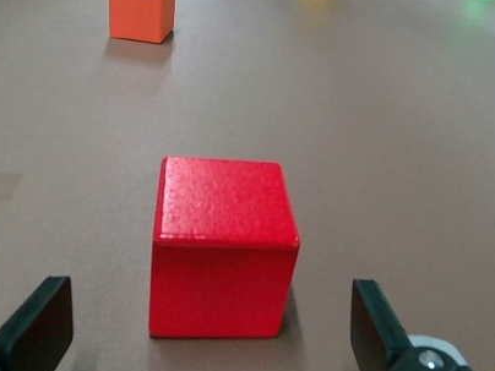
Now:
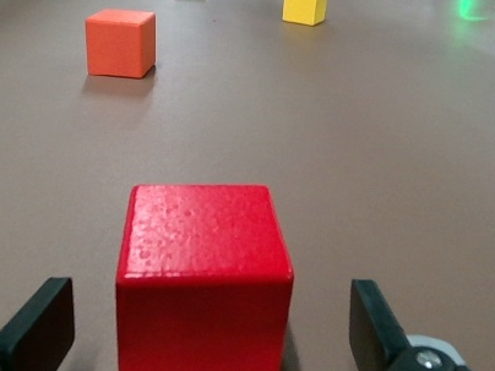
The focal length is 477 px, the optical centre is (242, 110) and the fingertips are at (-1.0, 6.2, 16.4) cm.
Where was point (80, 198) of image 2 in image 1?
[108, 160]
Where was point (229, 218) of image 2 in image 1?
[246, 191]
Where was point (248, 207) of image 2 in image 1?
[262, 182]
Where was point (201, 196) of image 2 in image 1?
[222, 170]
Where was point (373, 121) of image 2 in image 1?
[379, 100]
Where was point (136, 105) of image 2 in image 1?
[156, 71]
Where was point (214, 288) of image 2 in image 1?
[232, 251]
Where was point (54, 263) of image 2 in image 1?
[89, 218]
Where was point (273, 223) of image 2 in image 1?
[284, 198]
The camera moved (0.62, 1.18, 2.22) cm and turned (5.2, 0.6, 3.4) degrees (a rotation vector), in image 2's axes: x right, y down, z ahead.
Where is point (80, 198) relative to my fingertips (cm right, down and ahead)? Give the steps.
In image 1: (108, 160)
Lens distortion: small
With the camera's turn undone = (108, 160) rotated by (-5.2, -0.6, -3.4) degrees = (105, 213)
Parallax in x = 105 − 80 = 25 px
Pixels from centre = 105 − 242 = -137 px
Depth = (focal length × move right − pixels from centre × move ahead) ÷ parallax = (477 × 0.62 − (-137) × 2.22) ÷ 25 = (295.74 − (-304.14)) ÷ 25 = 599.88 ÷ 25 = 24.0 cm
Right of the camera = (x − centre x) × depth ÷ focal length = (80 − 242) × 24.0 ÷ 477 = -8.2 cm
Down from the camera = (y − centre y) × depth ÷ focal length = (198 − 110) × 24.0 ÷ 477 = 4.4 cm
Offset = (right, down, depth) − fingertips = (-8.2, 4.4, 24.0) − (-1.0, 6.2, 16.4) = (-7.2, -1.8, 7.6) cm
Between the fingers? no
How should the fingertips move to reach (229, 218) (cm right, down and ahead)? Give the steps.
In image 1: (246, 191)
Lens distortion: small
With the camera's turn undone = (246, 191) rotated by (-5.2, -0.6, -3.4) degrees = (247, 236)
Parallax in x = 247 − 229 = 18 px
Pixels from centre = 247 − 242 = 5 px
Depth = (focal length × move right − pixels from centre × move ahead) ÷ parallax = (477 × 0.62 − 5 × 2.22) ÷ 18 = (295.74 − 11.1) ÷ 18 = 284.64 ÷ 18 = 15.8 cm
Right of the camera = (x − centre x) × depth ÷ focal length = (229 − 242) × 15.8 ÷ 477 = -0.4 cm
Down from the camera = (y − centre y) × depth ÷ focal length = (218 − 110) × 15.8 ÷ 477 = 3.6 cm
Offset = (right, down, depth) − fingertips = (-0.4, 3.6, 15.8) − (-1.0, 6.2, 16.4) = (0.6, -2.6, -0.6) cm
Between the fingers? no
